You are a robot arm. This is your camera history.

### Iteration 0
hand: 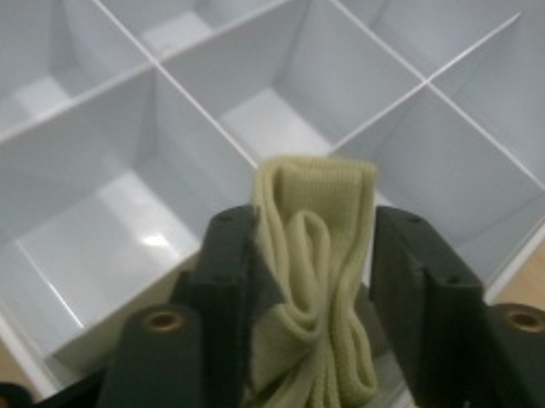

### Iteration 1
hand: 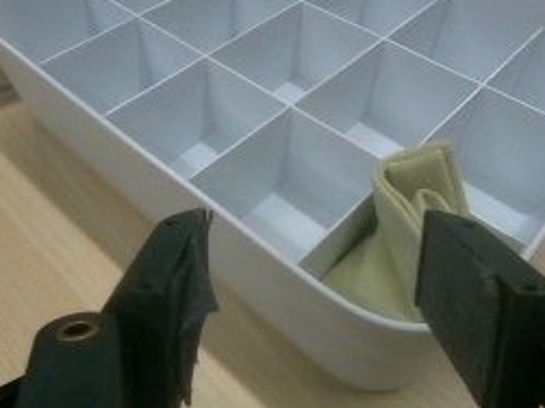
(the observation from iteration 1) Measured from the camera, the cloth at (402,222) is 17.2 cm away.
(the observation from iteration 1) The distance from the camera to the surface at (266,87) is 31.6 cm.
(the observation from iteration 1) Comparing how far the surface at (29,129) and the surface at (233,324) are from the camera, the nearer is the surface at (233,324).
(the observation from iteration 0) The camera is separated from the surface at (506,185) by 18.0 cm.
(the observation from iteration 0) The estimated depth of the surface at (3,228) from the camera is 16.8 cm.
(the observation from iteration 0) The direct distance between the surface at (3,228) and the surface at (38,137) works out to 4.3 cm.
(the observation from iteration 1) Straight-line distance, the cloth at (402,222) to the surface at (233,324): 9.7 cm.
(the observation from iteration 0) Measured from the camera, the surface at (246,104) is 22.7 cm away.
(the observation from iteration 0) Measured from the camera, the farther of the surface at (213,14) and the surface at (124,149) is the surface at (213,14).
